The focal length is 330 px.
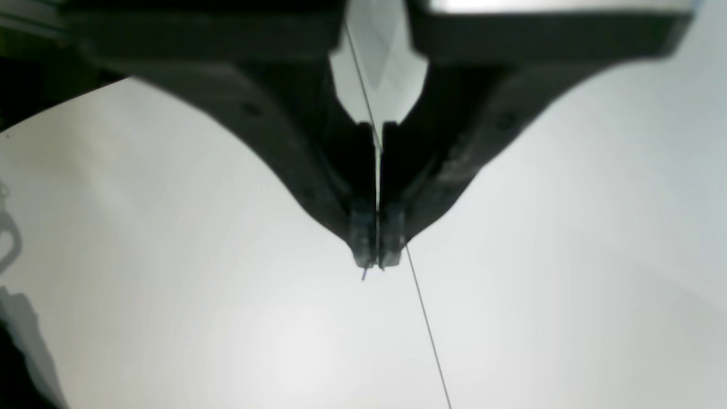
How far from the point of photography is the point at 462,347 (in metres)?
0.24

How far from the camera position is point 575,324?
226 millimetres

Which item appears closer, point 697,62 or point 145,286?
point 697,62

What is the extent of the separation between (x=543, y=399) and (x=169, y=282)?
28.8cm

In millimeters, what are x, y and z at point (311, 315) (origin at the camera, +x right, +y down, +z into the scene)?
(-41, 87, 255)

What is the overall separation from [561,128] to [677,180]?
76mm

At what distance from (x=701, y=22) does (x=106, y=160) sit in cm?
39.7

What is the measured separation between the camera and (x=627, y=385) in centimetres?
22.6

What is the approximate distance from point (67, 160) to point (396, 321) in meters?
0.27

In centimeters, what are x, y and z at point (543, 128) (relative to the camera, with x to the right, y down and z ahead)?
(11.6, -4.9, 21.2)

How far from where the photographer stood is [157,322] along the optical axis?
0.895ft

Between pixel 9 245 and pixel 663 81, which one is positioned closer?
pixel 663 81

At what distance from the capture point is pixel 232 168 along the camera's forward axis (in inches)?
9.61

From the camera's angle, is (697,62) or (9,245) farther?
(9,245)

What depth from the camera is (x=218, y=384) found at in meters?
0.28

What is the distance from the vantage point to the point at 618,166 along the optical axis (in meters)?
0.21

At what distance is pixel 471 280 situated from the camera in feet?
0.76

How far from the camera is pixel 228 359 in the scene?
0.892ft

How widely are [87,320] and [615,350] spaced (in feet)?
1.29

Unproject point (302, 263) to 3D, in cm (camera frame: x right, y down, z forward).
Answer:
(-4.7, 4.5, 24.9)

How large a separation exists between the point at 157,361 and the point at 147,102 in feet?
0.65
